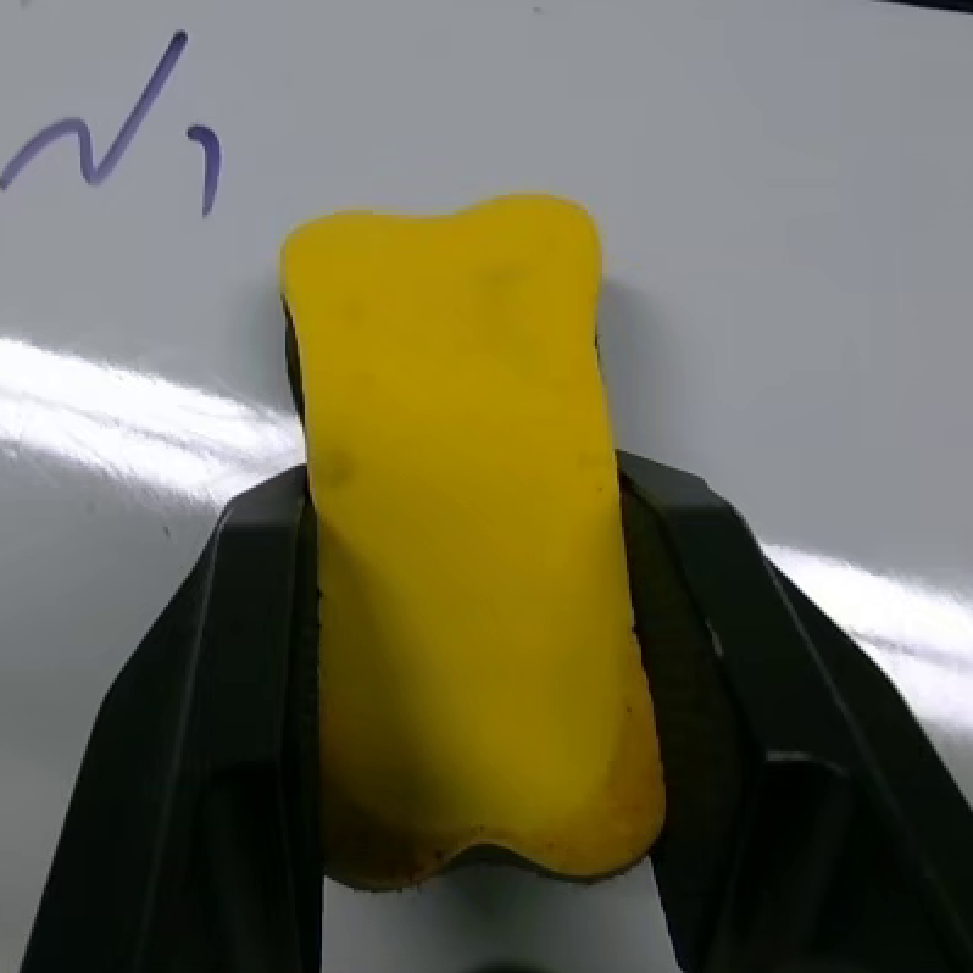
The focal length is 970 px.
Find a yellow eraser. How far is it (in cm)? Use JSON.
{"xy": [484, 691], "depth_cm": 8.3}
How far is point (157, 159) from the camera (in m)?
0.134
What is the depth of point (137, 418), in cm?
12.3
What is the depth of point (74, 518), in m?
0.119
